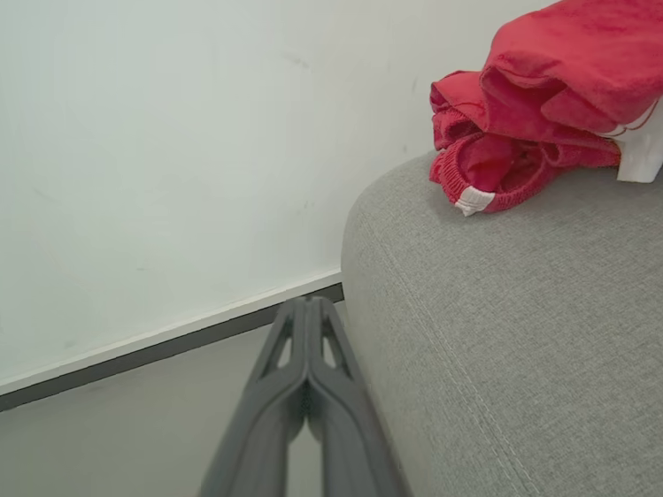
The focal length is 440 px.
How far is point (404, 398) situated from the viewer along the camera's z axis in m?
0.293

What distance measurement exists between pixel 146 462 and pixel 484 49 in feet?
2.675

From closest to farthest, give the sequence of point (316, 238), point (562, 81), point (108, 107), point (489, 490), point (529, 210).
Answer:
point (489, 490) < point (562, 81) < point (529, 210) < point (108, 107) < point (316, 238)

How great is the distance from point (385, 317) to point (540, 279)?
12.0 cm

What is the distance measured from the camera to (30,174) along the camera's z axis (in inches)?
24.71

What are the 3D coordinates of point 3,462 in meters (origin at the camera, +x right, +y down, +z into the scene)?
(-0.597, 0.388, 0.712)

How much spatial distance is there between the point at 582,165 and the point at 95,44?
589 mm

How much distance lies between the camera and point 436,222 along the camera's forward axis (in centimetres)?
34.7

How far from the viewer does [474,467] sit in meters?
0.217

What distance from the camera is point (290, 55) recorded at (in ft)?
2.025

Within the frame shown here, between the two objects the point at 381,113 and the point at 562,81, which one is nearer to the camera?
the point at 562,81

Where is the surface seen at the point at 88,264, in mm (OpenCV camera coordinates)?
(-413, 27, 712)

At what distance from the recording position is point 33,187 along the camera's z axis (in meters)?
0.636

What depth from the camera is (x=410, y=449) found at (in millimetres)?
282

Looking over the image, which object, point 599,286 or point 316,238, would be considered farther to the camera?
point 316,238

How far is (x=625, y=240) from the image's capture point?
0.822 ft

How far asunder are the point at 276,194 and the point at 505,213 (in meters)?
0.457
